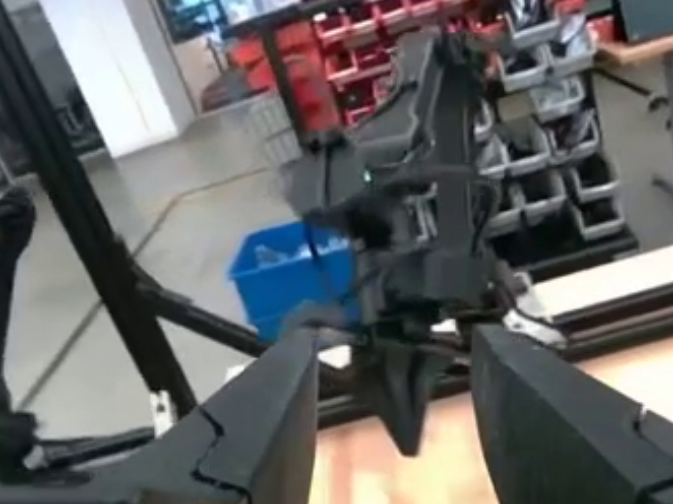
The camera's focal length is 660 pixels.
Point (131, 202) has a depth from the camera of 5.431 m.
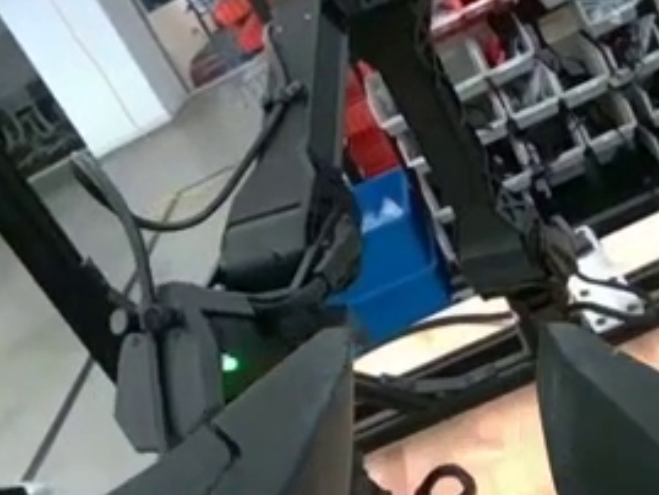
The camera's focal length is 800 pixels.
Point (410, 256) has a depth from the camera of 2.427 m.
